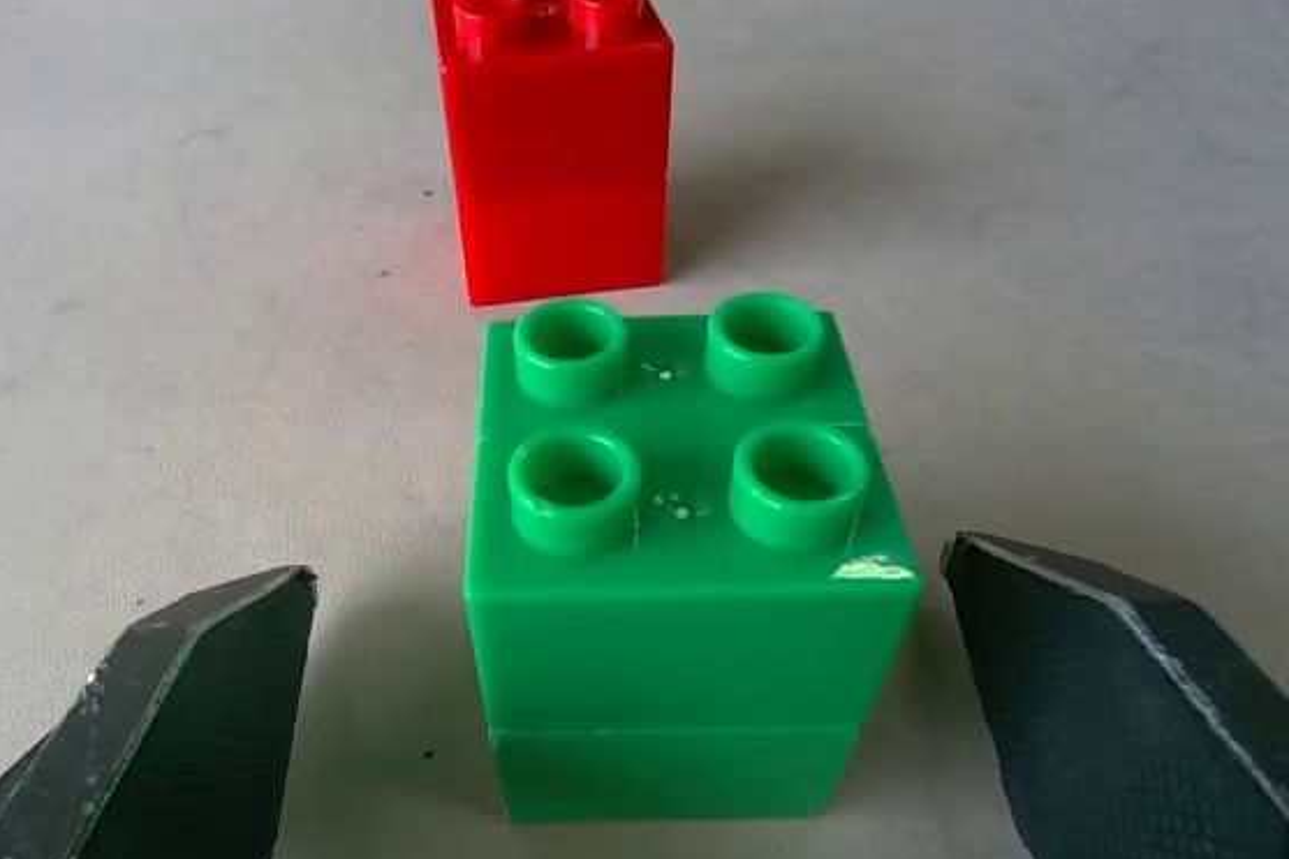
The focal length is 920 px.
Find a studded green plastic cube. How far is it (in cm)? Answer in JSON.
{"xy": [695, 584], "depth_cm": 6.5}
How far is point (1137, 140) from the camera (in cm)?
16.2
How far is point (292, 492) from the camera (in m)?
0.12
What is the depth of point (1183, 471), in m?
0.11
